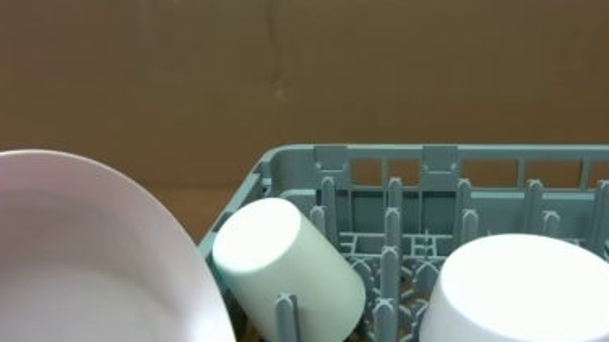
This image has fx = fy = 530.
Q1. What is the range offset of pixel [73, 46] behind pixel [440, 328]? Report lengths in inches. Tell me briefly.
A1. 14.4 inches more distance.

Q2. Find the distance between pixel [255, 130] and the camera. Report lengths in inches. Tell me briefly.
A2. Pixel [255, 130] sits about 25.0 inches away.

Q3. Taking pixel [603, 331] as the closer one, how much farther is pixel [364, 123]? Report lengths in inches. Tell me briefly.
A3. Pixel [364, 123] is 14.7 inches farther back.

